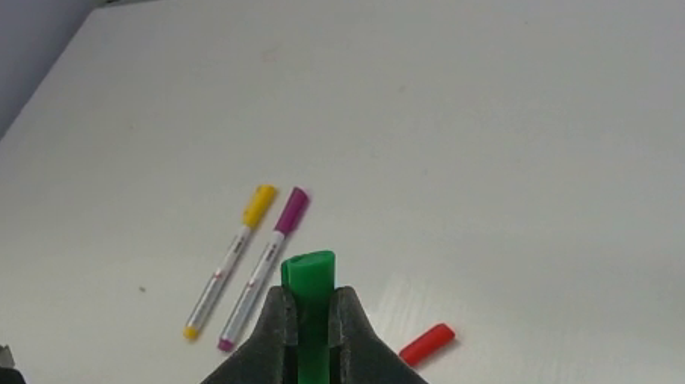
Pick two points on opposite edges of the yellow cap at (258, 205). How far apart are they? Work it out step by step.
Real size: about 3.6 cm
Edges: (248, 225), (269, 187)
Size in pixels = sqrt((269 - 248)^2 + (225 - 187)^2) = 43 px
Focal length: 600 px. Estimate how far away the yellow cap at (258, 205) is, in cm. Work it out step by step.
Distance from the camera = focal length * real size / size in pixels = 600 * 3.6 / 43 = 50.2 cm
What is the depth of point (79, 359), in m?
0.491
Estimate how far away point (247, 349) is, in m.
0.102
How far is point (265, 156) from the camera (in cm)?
52.8
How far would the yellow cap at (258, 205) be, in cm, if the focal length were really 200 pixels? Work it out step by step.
Distance from the camera = focal length * real size / size in pixels = 200 * 3.6 / 43 = 16.7 cm
